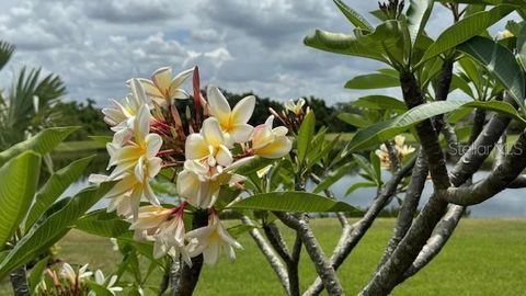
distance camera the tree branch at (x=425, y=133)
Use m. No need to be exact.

1.4

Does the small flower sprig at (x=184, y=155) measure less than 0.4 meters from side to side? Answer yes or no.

yes

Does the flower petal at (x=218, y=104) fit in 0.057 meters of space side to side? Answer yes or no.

yes

